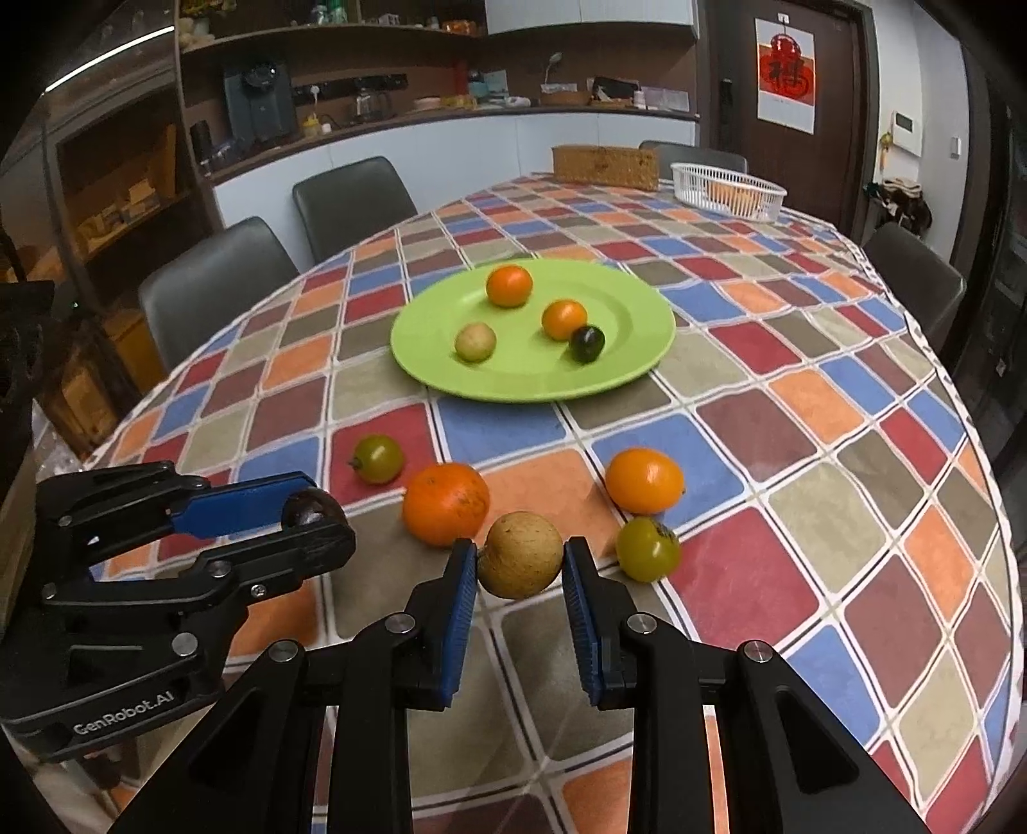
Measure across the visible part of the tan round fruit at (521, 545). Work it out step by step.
Actual size ≈ 2.7 cm
Edges: (514, 600), (527, 511)
Size in pixels = √((527 − 514)² + (600 − 511)²) = 90 px
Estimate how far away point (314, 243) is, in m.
0.857
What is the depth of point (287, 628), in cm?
15.2
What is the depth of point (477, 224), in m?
0.564
